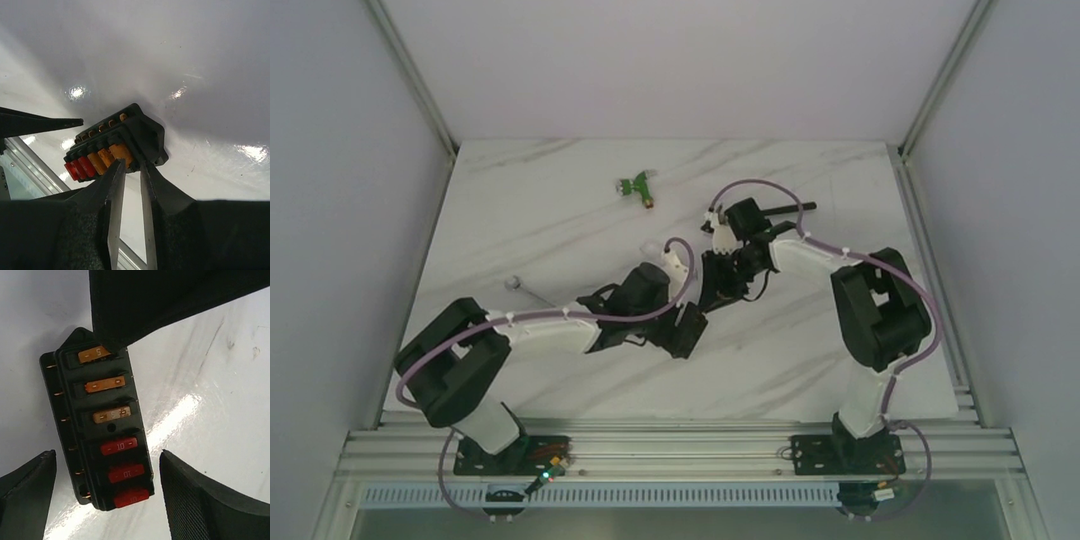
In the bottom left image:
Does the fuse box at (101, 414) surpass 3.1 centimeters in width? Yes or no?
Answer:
Yes.
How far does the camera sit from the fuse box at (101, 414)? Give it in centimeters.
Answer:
It's 13.6 centimeters away.
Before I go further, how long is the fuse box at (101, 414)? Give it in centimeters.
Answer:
Looks like 10.5 centimeters.
